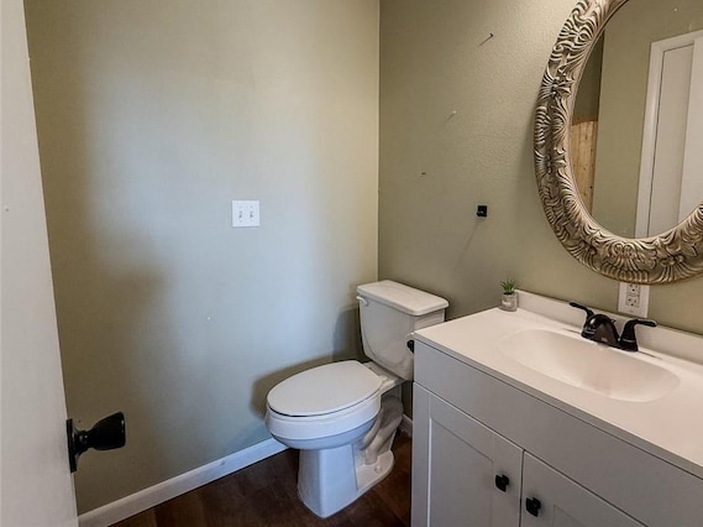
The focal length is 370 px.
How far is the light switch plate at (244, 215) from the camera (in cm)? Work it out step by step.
Edges: (231, 213), (260, 213)
Real size ≈ 12.5 cm
Apparent size = 260 - 231 = 29 px
Distance = focal length × real size / apparent size = 370 × 12.5 / 29 = 159.5 cm
